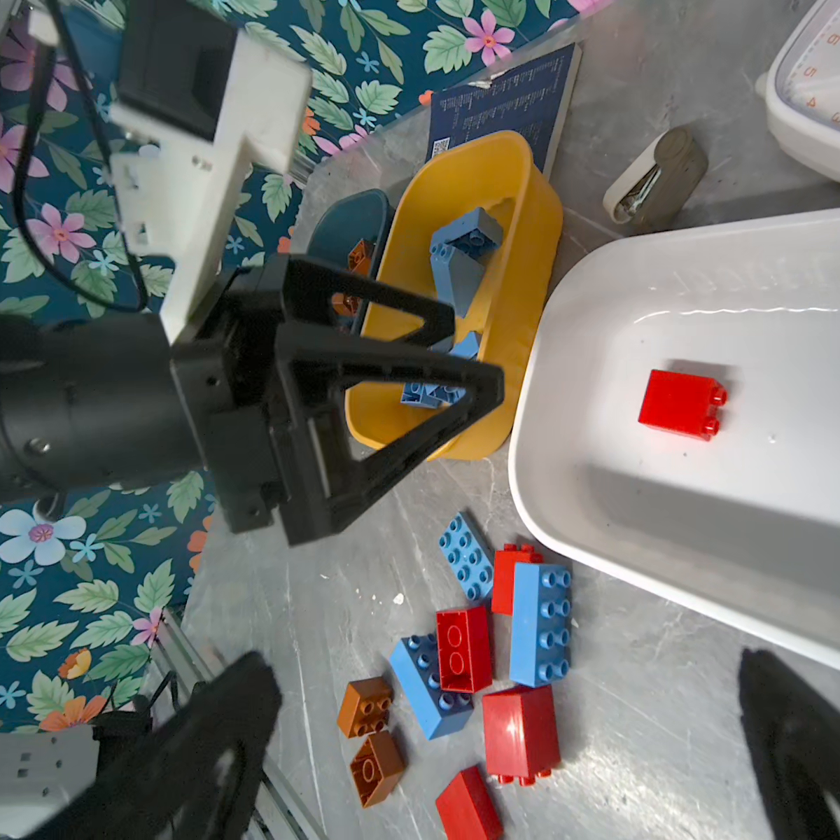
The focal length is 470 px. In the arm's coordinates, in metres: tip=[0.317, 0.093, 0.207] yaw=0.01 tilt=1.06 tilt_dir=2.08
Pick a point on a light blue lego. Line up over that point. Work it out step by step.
Light blue lego: at (441, 710)
Going straight down, the gripper lands at: (751, 650)
Error right in the image: about -0.192 m
Error up in the image: about -0.040 m
Image right, in the arm's axes = (cos(yaw), sin(yaw)) = (cos(0.01), sin(0.01)) = (1.000, 0.010)
Image up, in the arm's axes = (-sin(yaw), cos(yaw)) = (-0.010, 1.000)
Move = error right * image right + error up * image up = -0.192 * (1.000, 0.010) + (-0.040) * (-0.010, 1.000) = (-0.192, -0.042) m
Target = tip + move = (0.317, 0.093) + (-0.192, -0.042) = (0.125, 0.051) m
Distance to move = sqrt((-0.192)^2 + (-0.042)^2) = 0.197 m
Already lined up (within 0.02 m)? 0.197 >= 0.02, so no
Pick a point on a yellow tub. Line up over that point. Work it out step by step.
Yellow tub: at (483, 173)
Going straight down, the gripper lands at: (751, 650)
Error right in the image: about -0.132 m
Error up in the image: about 0.344 m
Image right, in the arm's axes = (cos(yaw), sin(yaw)) = (cos(0.01), sin(0.01)) = (1.000, 0.010)
Image up, in the arm's axes = (-sin(yaw), cos(yaw)) = (-0.010, 1.000)
Move = error right * image right + error up * image up = -0.132 * (1.000, 0.010) + 0.344 * (-0.010, 1.000) = (-0.135, 0.343) m
Target = tip + move = (0.317, 0.093) + (-0.135, 0.343) = (0.182, 0.436) m
Distance to move = sqrt((-0.135)^2 + 0.343^2) = 0.369 m
Already lined up (within 0.02 m)? 0.369 >= 0.02, so no
